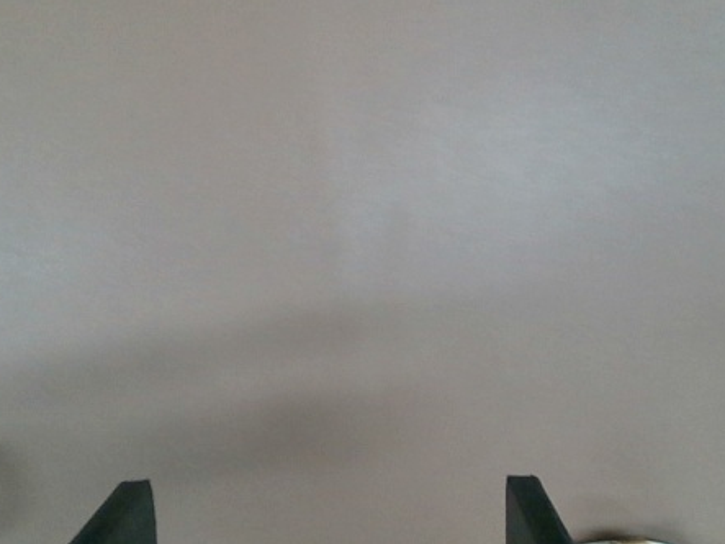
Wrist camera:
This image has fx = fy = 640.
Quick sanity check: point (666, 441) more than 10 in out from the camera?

Yes.

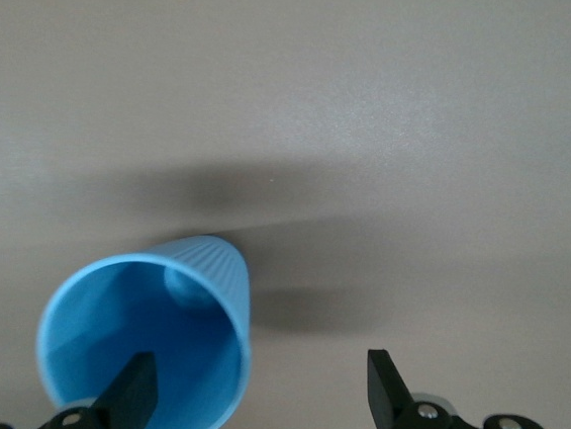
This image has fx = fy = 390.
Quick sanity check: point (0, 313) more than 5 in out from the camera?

Yes.

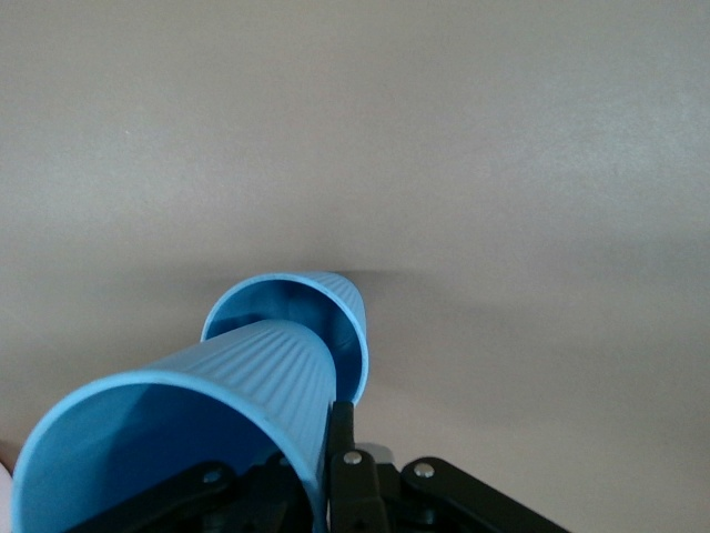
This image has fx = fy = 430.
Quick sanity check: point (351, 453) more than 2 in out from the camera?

Yes.

